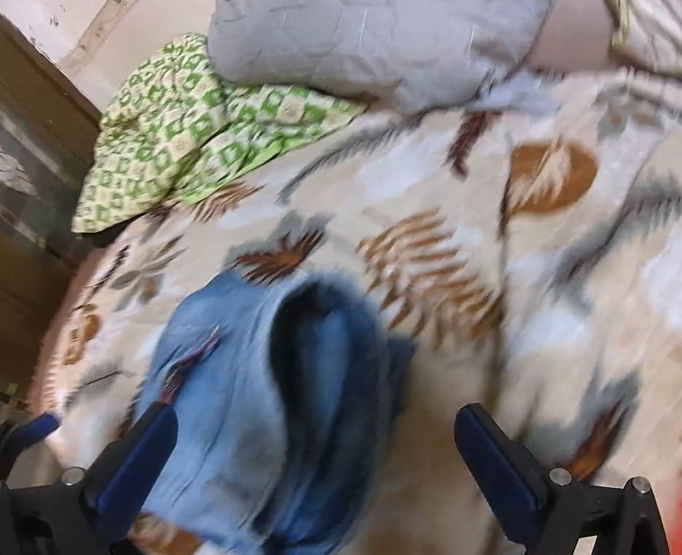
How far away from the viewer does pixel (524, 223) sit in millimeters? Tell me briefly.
Along the camera's viewing axis, pixel (524, 223) is 251 millimetres out.
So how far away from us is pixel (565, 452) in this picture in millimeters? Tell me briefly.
Pixel (565, 452) appears at a camera distance of 126 millimetres.
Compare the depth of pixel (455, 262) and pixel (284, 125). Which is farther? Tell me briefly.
Looking at pixel (455, 262) and pixel (284, 125), the one further back is pixel (284, 125).
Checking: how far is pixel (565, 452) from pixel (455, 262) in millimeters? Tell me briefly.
The actual distance between pixel (565, 452) and pixel (455, 262) is close to 175 millimetres.
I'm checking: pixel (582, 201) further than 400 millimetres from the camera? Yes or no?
No.
